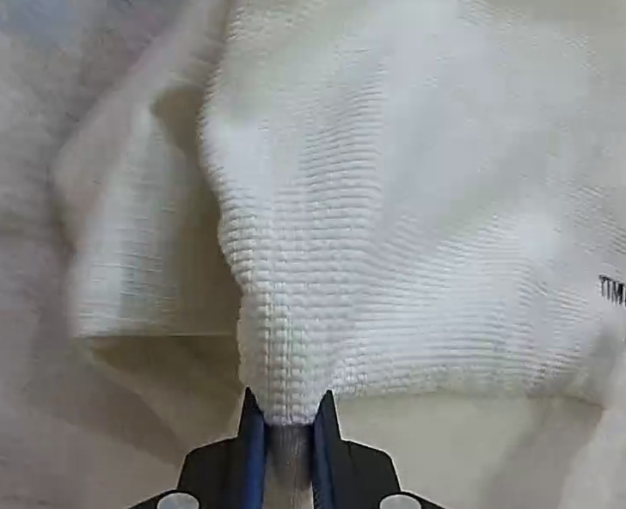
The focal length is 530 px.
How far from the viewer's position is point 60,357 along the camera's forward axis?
9.87 inches

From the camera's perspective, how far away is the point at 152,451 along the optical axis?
10.63 inches

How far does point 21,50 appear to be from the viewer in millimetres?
233

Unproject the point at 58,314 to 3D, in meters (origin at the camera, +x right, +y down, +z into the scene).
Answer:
(-0.132, 0.030, 0.250)

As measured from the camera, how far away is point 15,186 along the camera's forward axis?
0.781ft

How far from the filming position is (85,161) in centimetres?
23.2

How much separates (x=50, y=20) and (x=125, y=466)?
250mm

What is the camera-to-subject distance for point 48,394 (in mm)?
249

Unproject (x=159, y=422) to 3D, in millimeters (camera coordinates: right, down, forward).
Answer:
(-84, 92, 270)

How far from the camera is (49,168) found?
0.244m

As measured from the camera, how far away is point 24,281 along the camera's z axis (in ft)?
0.795

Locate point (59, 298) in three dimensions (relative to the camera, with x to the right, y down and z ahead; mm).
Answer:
(-131, 22, 250)

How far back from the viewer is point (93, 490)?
0.847 ft
